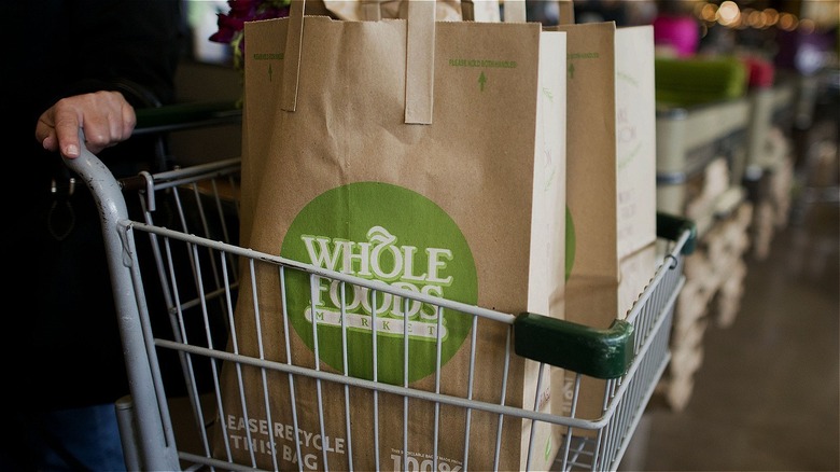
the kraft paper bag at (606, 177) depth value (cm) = 100.9
